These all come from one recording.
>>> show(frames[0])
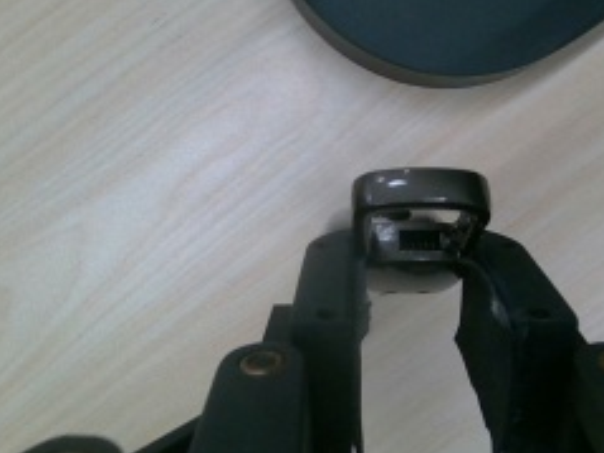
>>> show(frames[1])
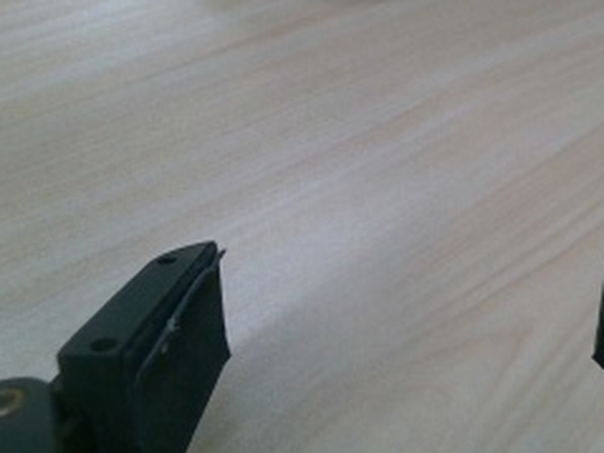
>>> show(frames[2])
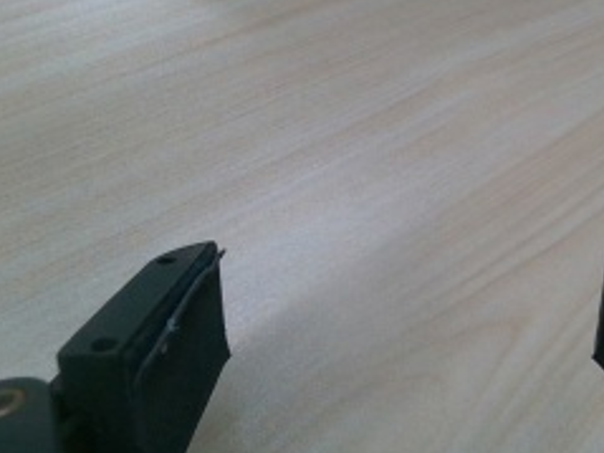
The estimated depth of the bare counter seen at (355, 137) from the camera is 0.165 m.
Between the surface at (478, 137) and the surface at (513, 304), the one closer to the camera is the surface at (513, 304).
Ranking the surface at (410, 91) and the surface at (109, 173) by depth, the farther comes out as the surface at (410, 91).
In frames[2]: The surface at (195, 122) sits 0.158 m from the camera.
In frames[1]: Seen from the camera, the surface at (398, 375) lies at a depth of 0.134 m.
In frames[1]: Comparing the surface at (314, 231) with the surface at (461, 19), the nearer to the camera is the surface at (314, 231).
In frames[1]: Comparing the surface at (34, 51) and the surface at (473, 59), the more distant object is the surface at (473, 59).
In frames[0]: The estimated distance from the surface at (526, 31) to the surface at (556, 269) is 0.101 m.
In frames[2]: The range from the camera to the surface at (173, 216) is 0.144 m.
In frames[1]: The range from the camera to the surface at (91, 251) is 0.137 m.
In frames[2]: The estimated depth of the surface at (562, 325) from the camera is 0.146 m.
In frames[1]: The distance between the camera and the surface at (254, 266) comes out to 0.142 m.
